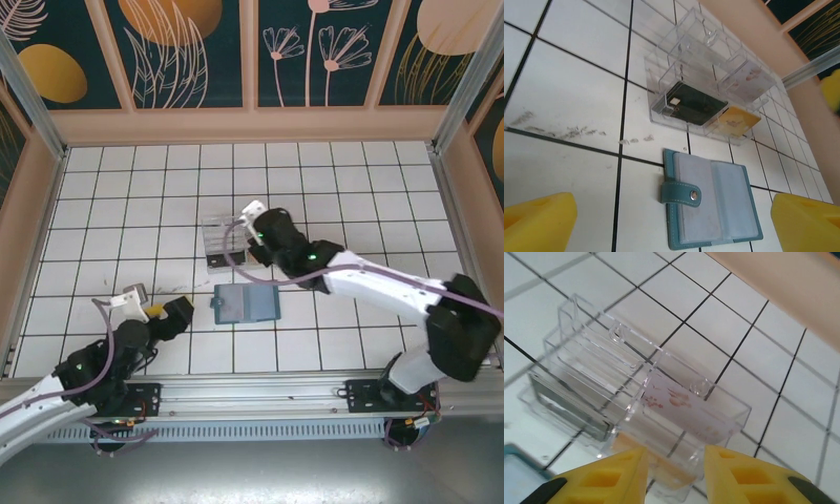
Check which is nearer my gripper tips — the dark card at (x=695, y=107) or the orange-yellow card at (x=735, y=119).
Answer: the dark card
